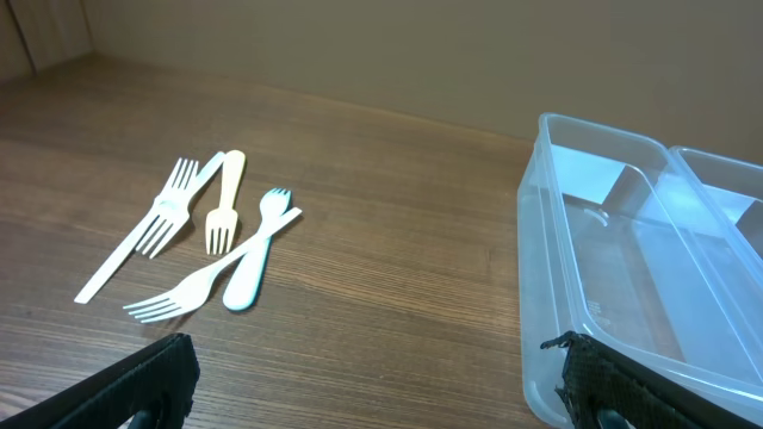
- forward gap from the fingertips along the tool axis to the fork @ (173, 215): 23 cm
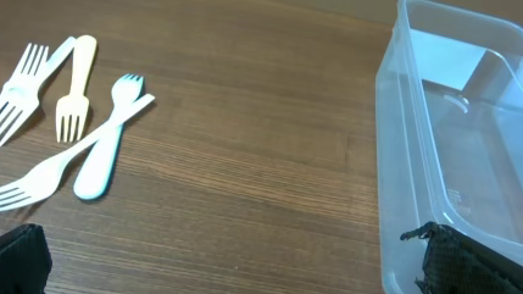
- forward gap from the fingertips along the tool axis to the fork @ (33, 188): 15 cm
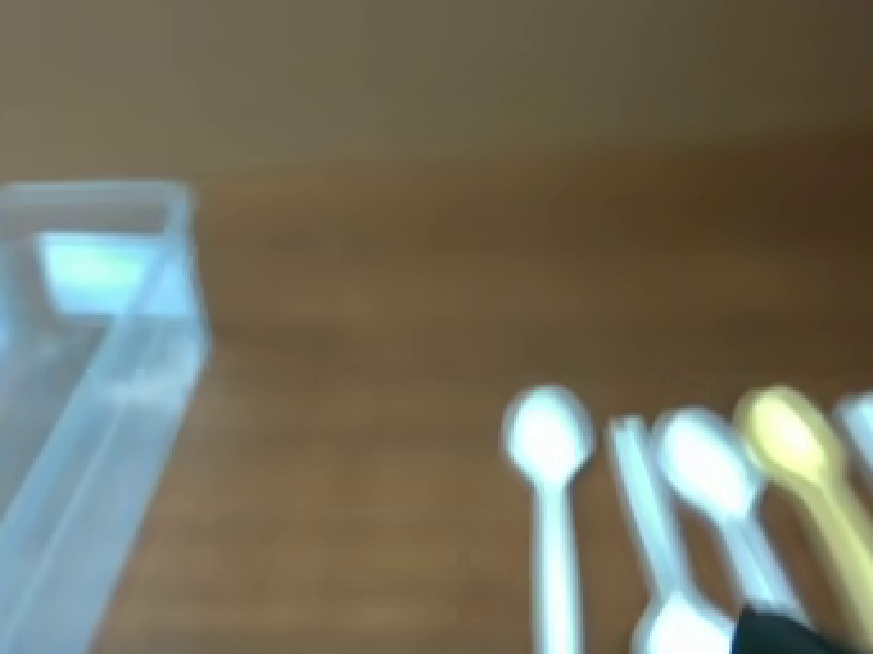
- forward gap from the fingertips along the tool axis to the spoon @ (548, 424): 29 cm
